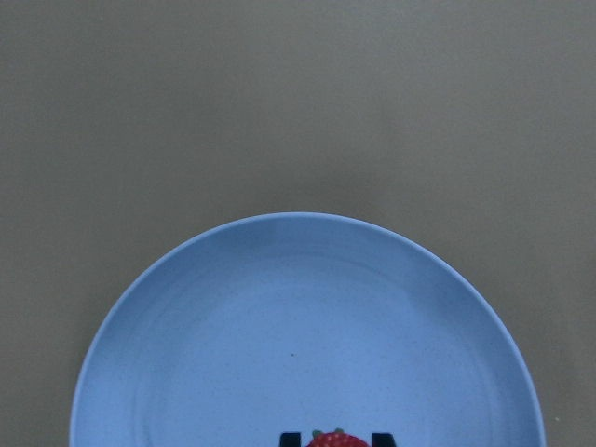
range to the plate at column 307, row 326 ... 0.230 m
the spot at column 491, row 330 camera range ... 0.205 m
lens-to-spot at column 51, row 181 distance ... 0.247 m
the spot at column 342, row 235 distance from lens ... 0.210 m
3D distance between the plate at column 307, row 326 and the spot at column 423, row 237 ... 0.078 m
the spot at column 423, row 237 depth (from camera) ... 0.230 m
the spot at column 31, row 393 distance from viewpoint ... 0.243 m
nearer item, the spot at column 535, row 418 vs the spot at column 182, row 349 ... The spot at column 535, row 418
